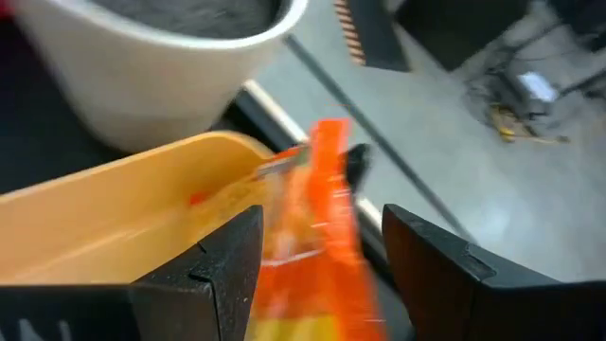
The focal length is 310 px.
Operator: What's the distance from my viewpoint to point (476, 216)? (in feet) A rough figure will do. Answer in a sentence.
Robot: Point (476, 216) appears at a camera distance of 6 ft.
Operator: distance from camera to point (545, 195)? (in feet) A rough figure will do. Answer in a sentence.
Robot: From where the picture was taken, point (545, 195) is about 7 ft away.
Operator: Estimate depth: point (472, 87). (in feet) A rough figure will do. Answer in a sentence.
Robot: The depth at point (472, 87) is 7 ft.
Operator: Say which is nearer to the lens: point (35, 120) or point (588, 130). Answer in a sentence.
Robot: Measured from the camera, the closer of point (35, 120) and point (588, 130) is point (35, 120).
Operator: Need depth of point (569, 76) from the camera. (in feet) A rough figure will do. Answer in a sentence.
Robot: The camera is separated from point (569, 76) by 10 ft.
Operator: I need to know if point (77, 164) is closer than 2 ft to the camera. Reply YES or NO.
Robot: YES
